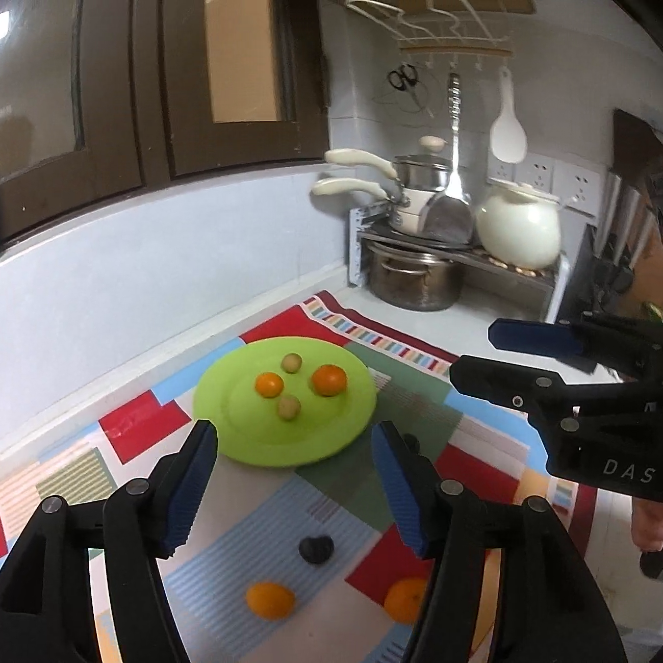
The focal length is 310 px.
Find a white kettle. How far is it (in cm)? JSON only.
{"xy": [517, 220], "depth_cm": 34.1}
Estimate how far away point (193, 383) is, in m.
0.406
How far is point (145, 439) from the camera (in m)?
0.333
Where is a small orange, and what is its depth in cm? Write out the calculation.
Location: (330, 378)
Opposite edges: (311, 380), (347, 380)
Size in the image = 347 − 311 = 36 px
True size ≈ 4.2 cm
Distance = focal length × true size ÷ size in the image = 310 × 4.2 ÷ 36 = 36.2 cm
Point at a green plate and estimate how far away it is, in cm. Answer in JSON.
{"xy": [253, 436], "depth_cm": 32.9}
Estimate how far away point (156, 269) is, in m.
0.353
